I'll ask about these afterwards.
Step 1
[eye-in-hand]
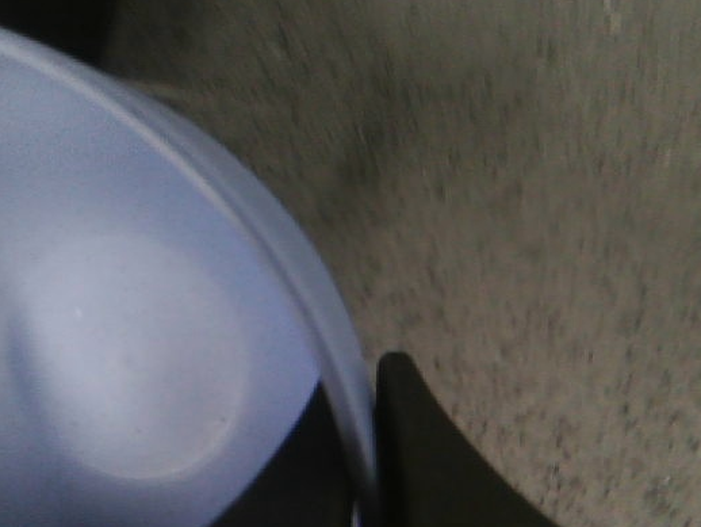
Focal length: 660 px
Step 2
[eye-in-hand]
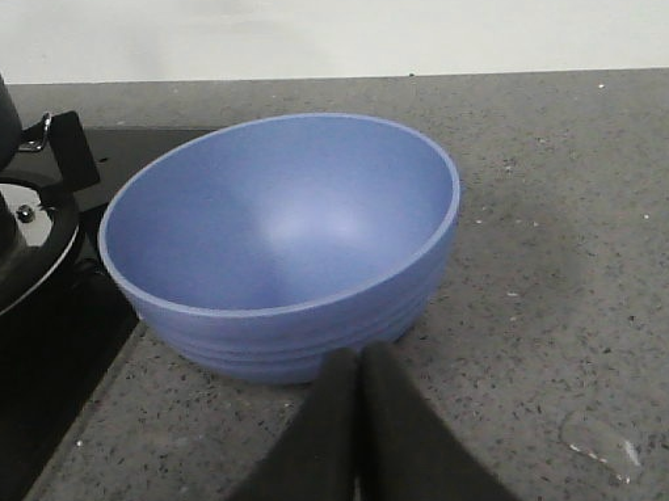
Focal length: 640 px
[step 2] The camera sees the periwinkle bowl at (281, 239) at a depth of 13 inches.
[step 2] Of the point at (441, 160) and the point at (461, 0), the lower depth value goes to the point at (441, 160).
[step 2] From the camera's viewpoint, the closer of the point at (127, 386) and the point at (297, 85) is the point at (127, 386).
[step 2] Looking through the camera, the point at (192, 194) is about 12 inches away.
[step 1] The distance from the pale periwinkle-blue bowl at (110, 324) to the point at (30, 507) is 2 inches.
